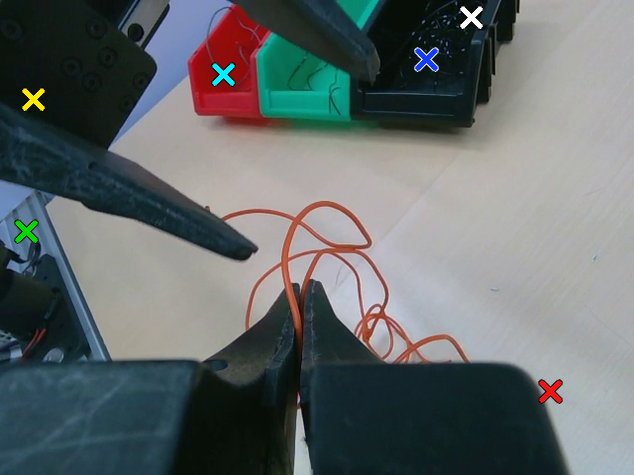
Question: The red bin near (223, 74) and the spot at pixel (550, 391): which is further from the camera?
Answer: red bin near (223, 74)

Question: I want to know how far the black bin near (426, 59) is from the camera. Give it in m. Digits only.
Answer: 0.408

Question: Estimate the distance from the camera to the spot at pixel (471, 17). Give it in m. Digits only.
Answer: 0.381

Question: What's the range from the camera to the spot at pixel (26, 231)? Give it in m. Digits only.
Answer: 0.592

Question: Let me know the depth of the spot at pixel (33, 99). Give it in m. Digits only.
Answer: 0.123

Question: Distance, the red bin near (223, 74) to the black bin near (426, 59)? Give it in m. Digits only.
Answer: 0.276

